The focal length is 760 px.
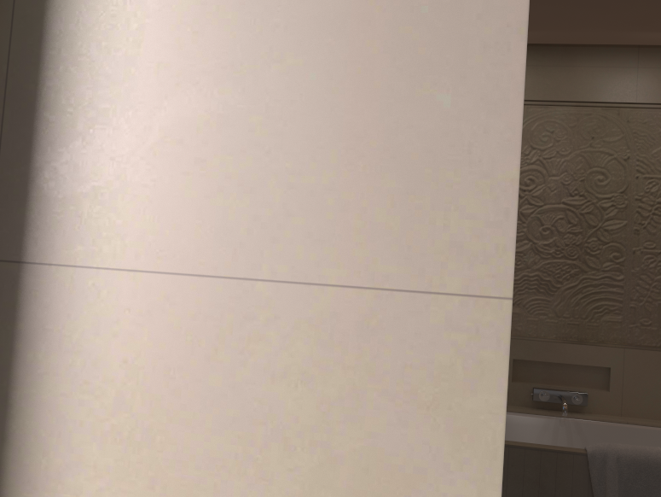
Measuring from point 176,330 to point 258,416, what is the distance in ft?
0.33

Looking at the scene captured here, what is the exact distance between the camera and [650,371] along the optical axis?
4.03 m

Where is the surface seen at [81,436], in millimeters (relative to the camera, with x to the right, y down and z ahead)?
(-216, 163, 658)

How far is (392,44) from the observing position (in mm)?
625

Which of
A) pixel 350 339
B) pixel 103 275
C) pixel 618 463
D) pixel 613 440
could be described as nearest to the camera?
pixel 350 339

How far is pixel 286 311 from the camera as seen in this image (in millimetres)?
632

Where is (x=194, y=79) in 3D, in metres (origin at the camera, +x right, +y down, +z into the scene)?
(-0.12, -0.15, 0.66)

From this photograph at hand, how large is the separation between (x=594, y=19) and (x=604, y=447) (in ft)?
6.56

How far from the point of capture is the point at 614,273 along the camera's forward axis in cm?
411

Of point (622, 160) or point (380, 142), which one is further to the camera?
point (622, 160)

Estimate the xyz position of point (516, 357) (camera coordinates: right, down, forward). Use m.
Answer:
(1.01, 0.59, 4.15)

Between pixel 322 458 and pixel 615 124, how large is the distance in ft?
12.9

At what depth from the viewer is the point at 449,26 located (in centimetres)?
62

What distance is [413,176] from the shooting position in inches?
24.4

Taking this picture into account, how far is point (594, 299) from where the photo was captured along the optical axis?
13.5 feet

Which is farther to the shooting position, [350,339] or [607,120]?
[607,120]

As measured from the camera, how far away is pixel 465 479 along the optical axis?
599 millimetres

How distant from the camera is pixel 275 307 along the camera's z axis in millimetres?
633

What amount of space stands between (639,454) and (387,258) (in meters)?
2.77

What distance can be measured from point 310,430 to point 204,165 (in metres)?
0.24

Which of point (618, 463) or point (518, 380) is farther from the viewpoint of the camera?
point (518, 380)

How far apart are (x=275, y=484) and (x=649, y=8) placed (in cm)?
347

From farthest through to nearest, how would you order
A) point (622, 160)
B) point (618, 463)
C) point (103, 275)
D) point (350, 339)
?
1. point (622, 160)
2. point (618, 463)
3. point (103, 275)
4. point (350, 339)
